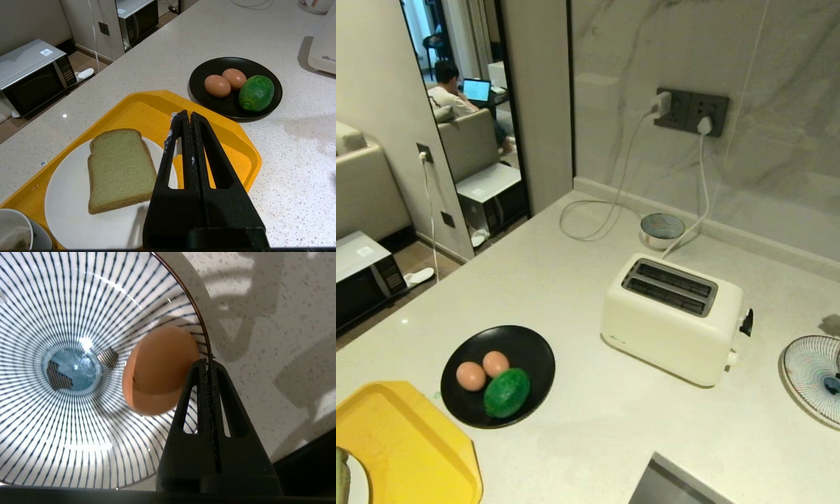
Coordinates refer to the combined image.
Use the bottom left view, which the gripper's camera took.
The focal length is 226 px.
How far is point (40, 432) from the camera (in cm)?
16.9
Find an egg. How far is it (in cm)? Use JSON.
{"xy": [158, 370], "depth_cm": 12.6}
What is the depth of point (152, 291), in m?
0.137
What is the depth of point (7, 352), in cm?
14.6
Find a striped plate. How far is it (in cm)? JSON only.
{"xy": [11, 427], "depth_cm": 16.3}
